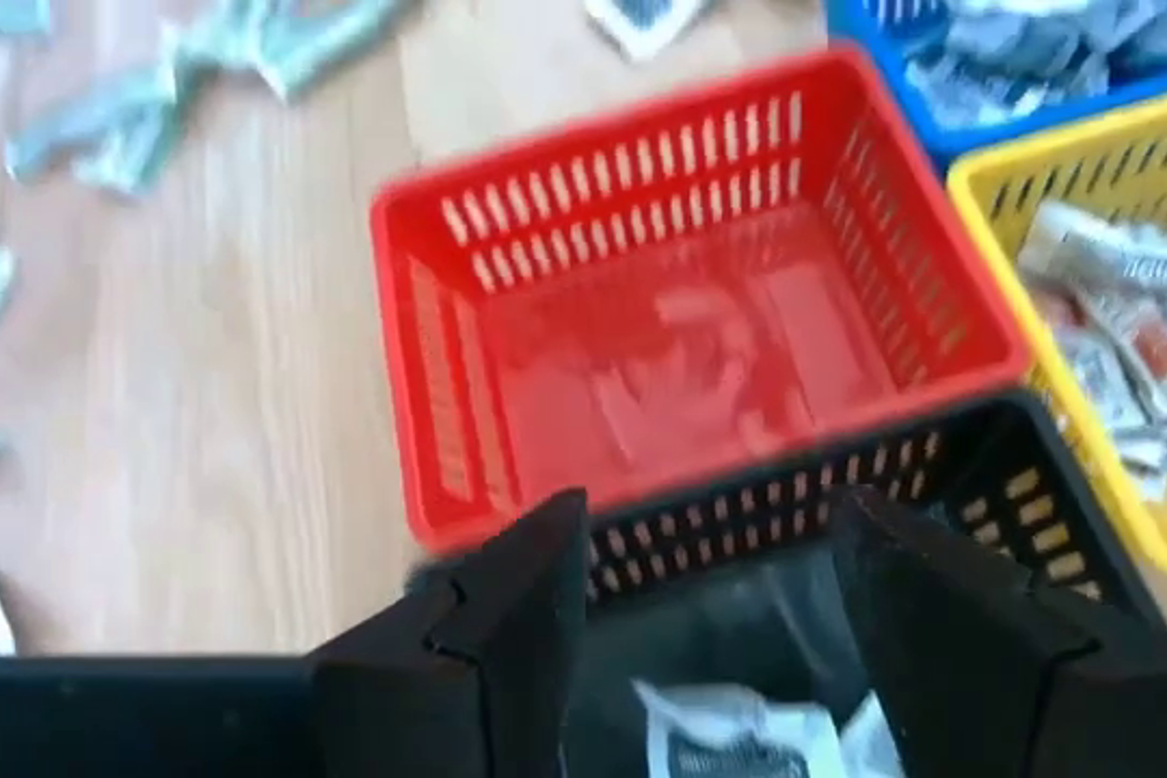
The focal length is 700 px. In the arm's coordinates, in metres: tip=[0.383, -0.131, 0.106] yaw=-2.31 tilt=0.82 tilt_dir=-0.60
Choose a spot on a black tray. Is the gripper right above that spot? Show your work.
Black tray: pixel (1029, 539)
Where the gripper would land: (729, 614)
Offset right in the picture: about 0.074 m
Offset up in the picture: about 0.012 m
Picture right, in the arm's axes = (cos(yaw), sin(yaw)) = (cos(-2.31), sin(-2.31)) = (-0.674, -0.739)
Picture up, in the arm's axes = (-sin(yaw), cos(yaw)) = (0.739, -0.674)
Move = offset right * picture right + offset up * picture up = 0.074 * (-0.674, -0.739) + 0.012 * (0.739, -0.674) = (-0.041, -0.063) m
Target = tip + move = (0.383, -0.131) + (-0.041, -0.063) = (0.342, -0.194) m
Length of the move = sqrt((-0.041)^2 + (-0.063)^2) = 0.075 m
Lined up (within 0.02 m)? 0.075 >= 0.02, so no
